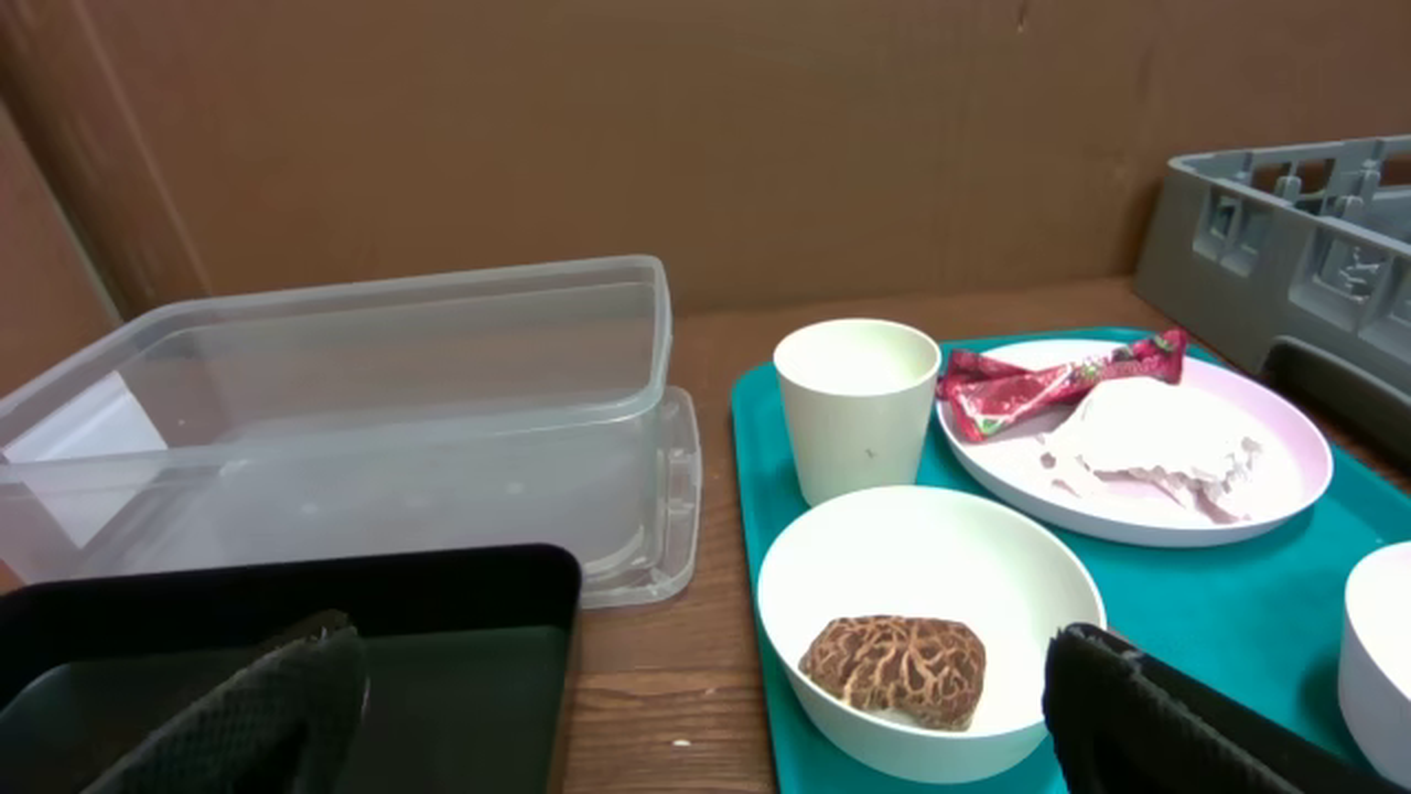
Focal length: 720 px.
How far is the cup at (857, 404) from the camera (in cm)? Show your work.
True span ≈ 6.6 cm
Edge pixels: (787, 420), (934, 388)
Span in the image = √((934 − 787)² + (420 − 388)²) = 150 px
Distance from the camera = focal length × true span / span in the image = 720 × 6.6 / 150 = 31.7 cm
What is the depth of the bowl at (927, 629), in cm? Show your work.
True span ≈ 11.2 cm
Edge pixels: (848, 753), (982, 499)
Span in the image = √((982 − 848)² + (753 − 499)²) = 287 px
Distance from the camera = focal length × true span / span in the image = 720 × 11.2 / 287 = 28.1 cm
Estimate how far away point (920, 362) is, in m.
0.336
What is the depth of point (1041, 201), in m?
0.577
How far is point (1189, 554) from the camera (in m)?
0.321
